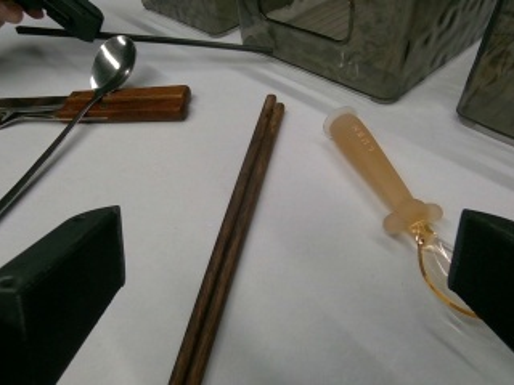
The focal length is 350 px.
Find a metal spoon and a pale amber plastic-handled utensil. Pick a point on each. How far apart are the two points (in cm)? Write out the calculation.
Metal spoon: at (114, 60), depth ~ 26.3 cm
Pale amber plastic-handled utensil: at (412, 215), depth ~ 15.2 cm
Gap in the image plane ~ 20.5 cm
Depth gap = 26.3 - 15.2 = 11.1 cm
Distance = sqrt(gap in the image plane**2 + depth gap**2) = sqrt(20.5**2 + 11.1**2) = 23.3 cm
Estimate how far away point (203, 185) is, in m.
0.194
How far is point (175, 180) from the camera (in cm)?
20.0
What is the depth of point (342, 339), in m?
0.129
